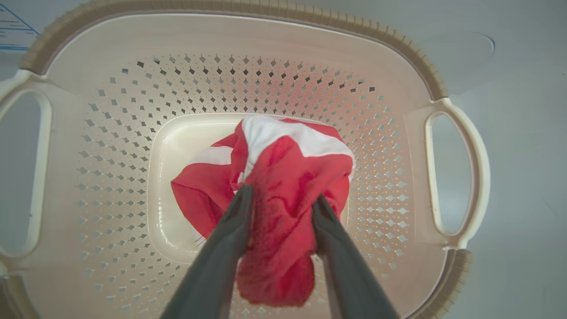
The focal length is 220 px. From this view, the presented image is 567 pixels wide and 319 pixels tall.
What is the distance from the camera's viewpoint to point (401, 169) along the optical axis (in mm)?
170

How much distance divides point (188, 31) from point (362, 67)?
5.14 inches

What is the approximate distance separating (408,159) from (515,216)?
32.0 cm

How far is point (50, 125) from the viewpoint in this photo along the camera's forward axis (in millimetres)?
135

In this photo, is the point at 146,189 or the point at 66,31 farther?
the point at 146,189

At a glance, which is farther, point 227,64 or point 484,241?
point 484,241

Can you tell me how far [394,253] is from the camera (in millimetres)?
163

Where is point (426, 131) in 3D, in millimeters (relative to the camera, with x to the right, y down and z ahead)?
(101, -17, 150)

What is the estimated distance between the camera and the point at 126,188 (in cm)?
20.3

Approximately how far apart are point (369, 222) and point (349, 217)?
0.094 ft

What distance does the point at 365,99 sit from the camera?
18.9 centimetres

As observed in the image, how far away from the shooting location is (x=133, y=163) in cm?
21.2

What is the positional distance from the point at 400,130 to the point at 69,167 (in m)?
0.248

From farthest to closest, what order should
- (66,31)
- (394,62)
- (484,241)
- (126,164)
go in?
(484,241) → (126,164) → (394,62) → (66,31)

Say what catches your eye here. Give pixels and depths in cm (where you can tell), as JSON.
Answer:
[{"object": "clothes", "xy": [300, 150]}, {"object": "basket", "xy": [247, 40], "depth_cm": 15.7}]

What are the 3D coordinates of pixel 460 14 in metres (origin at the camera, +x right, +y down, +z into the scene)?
(0.142, -0.114, 0.166)

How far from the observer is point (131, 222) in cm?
20.3

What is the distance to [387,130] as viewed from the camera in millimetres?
181
